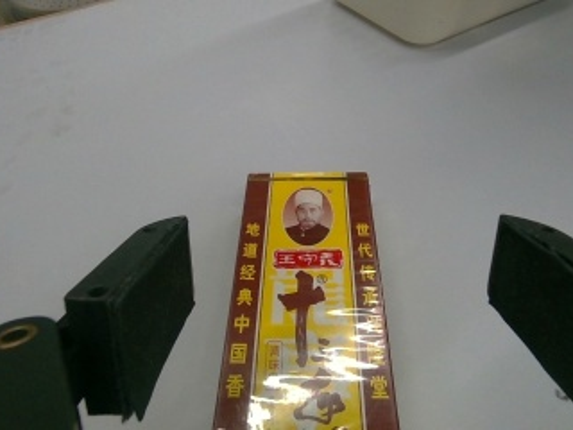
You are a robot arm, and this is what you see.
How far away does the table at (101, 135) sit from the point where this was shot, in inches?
10.0 in
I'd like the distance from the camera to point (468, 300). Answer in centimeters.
16.7 cm
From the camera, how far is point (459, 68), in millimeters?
282 mm
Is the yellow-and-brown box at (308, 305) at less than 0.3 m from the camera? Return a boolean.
True
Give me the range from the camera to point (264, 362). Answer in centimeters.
13.3 cm
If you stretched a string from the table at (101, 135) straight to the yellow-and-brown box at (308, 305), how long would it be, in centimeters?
18.8 cm
